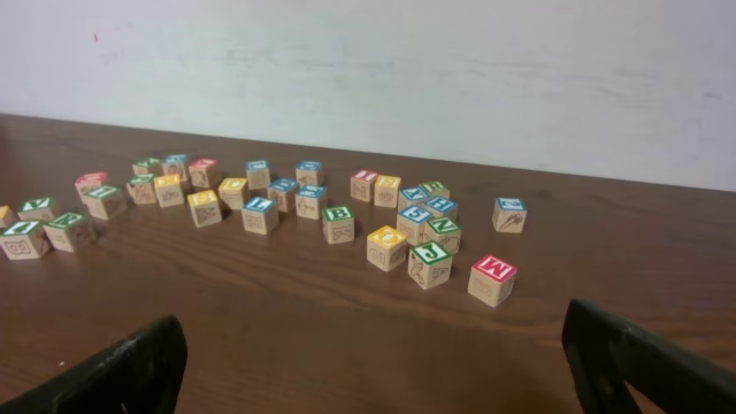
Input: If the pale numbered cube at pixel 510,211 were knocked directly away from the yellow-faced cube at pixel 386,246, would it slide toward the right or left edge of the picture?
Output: Right
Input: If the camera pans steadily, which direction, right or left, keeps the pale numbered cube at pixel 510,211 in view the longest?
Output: Right
